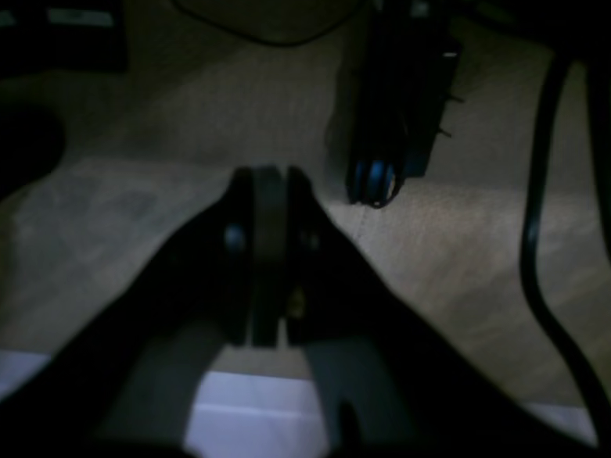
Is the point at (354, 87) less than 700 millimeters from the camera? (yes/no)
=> yes
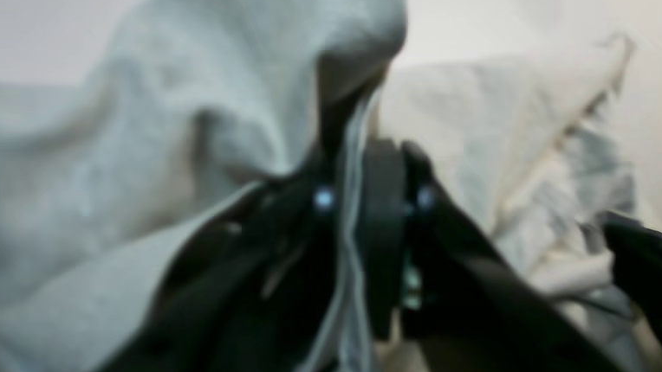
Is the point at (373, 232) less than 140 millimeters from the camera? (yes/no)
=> yes
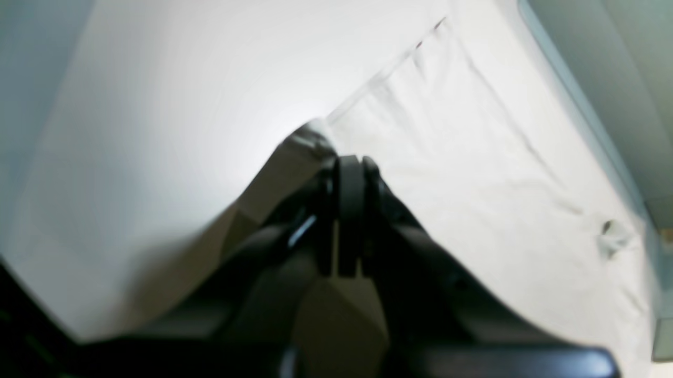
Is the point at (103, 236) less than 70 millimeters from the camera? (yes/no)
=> no
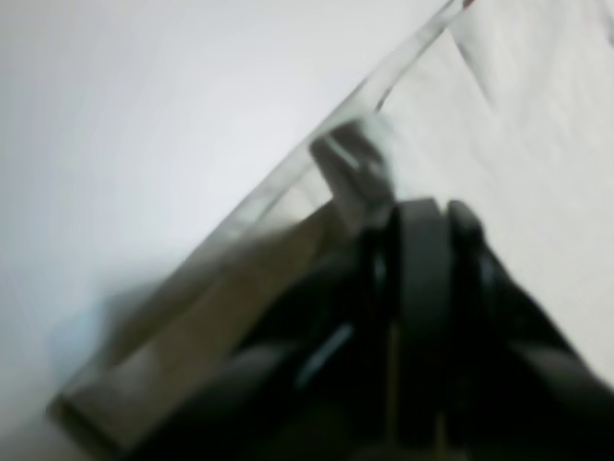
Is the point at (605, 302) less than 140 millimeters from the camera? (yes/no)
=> no
